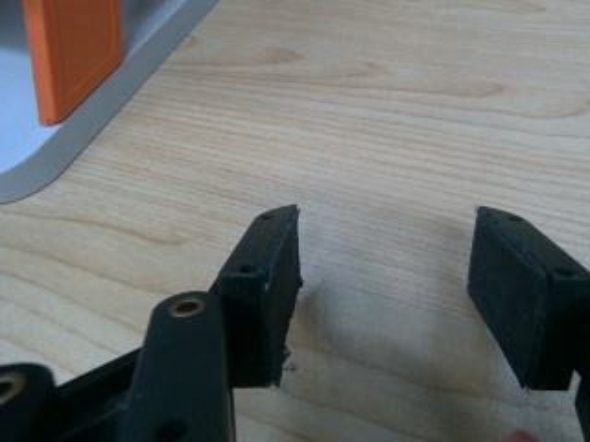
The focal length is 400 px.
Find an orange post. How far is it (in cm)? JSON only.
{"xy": [74, 26], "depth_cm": 13.2}
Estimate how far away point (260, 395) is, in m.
0.10
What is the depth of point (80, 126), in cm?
14.4
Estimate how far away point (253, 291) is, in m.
0.07
